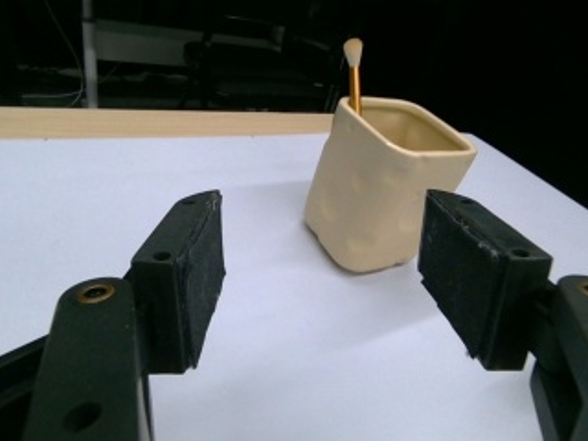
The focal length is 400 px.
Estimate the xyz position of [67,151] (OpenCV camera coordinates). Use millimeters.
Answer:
(-193, -58, 339)

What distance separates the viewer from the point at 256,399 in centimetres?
21.0

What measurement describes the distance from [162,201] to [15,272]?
0.371 feet

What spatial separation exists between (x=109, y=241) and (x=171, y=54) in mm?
1478

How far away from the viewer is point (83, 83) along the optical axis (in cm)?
173.0

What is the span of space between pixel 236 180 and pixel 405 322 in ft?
0.630

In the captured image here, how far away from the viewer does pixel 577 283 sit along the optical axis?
0.071 metres

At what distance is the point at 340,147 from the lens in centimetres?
27.8

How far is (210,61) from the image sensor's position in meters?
1.223

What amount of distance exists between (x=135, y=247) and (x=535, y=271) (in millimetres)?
252

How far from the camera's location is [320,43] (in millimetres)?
1784

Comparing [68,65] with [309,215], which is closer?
[309,215]

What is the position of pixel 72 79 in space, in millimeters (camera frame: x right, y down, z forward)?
(-973, -618, 1752)

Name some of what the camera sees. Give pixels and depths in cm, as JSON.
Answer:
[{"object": "cup", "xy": [386, 188], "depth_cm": 25.2}, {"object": "brush", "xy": [353, 74], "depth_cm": 27.8}]

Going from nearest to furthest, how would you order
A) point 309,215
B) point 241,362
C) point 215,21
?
point 241,362, point 309,215, point 215,21

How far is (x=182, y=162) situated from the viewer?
0.370 meters

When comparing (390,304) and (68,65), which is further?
(68,65)

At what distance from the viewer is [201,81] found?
3.896 feet
